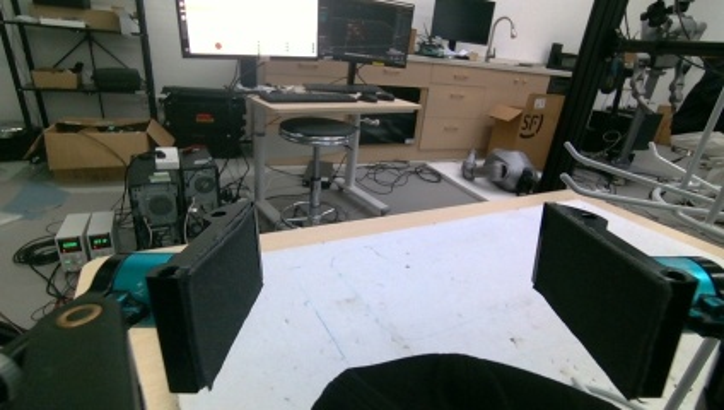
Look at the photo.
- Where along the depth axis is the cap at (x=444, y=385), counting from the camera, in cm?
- 23.1 cm
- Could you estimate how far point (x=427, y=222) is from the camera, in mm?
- 629 mm
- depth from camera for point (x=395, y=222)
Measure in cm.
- 61.9 cm
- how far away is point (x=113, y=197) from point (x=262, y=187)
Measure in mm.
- 846 mm
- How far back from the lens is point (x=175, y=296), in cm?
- 6.5 cm
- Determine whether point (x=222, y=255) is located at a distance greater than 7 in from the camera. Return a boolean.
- false
